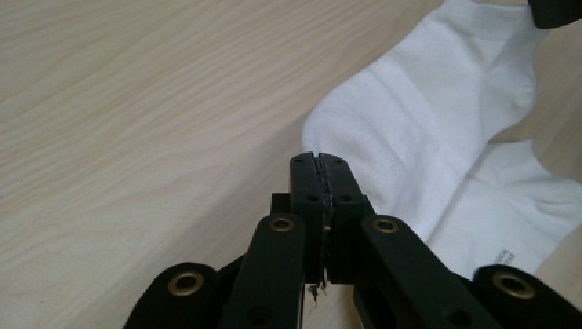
Input: How far is the spot at pixel 417,50 from where the picture was taken?
Output: 16.5cm.
Input: Estimate how far from the lens the spot at pixel 448,22 is.
Output: 16.5cm.
Input: From where this photo was taken, how far away is the spot at pixel 31,174?
Output: 15.9cm.
Input: How far does the spot at pixel 448,22 sit from the spot at pixel 417,50?
Output: 2.4cm.
Input: Of the spot at pixel 130,73 and the spot at pixel 291,54, which one is farther from the camera?
Output: The spot at pixel 291,54.
Input: What's the distance from my viewpoint to the spot at pixel 519,189?
Output: 20.1cm.
Input: I want to know how far the spot at pixel 31,174 is from the spot at pixel 519,189.
Output: 29.7cm.
